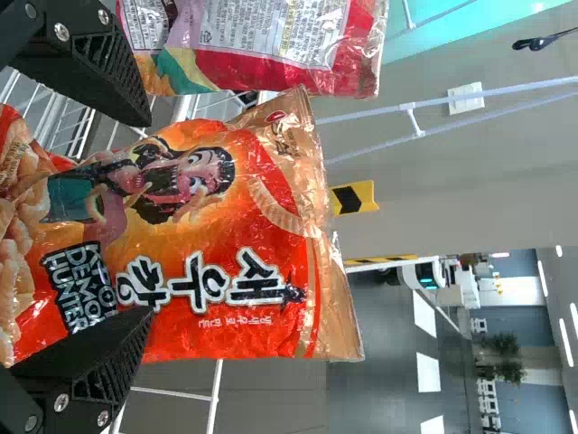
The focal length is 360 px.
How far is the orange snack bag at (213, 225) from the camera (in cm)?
18.3
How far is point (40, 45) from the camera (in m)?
0.11
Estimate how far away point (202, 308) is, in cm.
18.1
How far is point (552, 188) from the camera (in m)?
1.21
